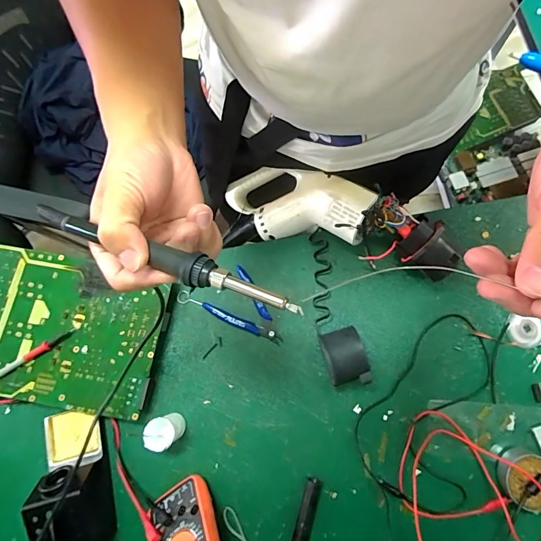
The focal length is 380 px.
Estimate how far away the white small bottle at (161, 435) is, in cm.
49.0
